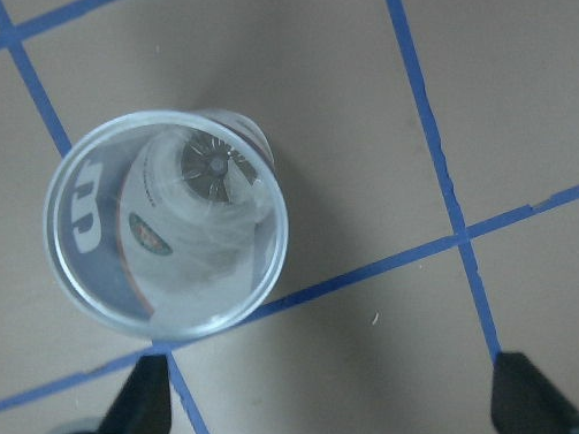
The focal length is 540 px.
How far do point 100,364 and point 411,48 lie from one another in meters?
0.32

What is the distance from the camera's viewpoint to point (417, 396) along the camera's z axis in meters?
0.42

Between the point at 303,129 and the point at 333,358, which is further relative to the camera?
the point at 333,358

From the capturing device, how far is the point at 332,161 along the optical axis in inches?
14.77

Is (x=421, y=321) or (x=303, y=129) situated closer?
(x=303, y=129)

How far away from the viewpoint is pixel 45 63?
1.152ft

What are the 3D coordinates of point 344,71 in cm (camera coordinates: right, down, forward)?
(3.7, -9.7, 36.2)

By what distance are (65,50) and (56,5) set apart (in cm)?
2.7

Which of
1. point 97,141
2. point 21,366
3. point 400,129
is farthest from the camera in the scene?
point 21,366

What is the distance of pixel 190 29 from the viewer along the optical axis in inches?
13.83

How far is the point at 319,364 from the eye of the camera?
1.343ft

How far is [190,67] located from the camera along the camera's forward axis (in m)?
0.36

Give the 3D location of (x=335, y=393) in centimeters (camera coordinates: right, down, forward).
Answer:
(3.6, 13.7, 41.5)

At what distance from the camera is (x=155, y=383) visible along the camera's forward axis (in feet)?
0.42

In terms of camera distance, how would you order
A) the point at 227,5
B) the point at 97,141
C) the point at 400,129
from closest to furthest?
the point at 97,141
the point at 227,5
the point at 400,129

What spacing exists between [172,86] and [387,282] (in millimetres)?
205

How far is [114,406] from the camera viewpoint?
11.5cm

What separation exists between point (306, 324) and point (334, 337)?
0.079ft

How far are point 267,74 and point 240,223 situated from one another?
0.10 meters

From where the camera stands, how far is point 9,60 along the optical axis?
35.0cm

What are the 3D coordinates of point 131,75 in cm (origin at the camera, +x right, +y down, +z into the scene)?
(-10.3, -9.3, 35.6)

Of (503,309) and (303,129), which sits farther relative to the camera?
(503,309)

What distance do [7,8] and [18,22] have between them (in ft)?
0.03
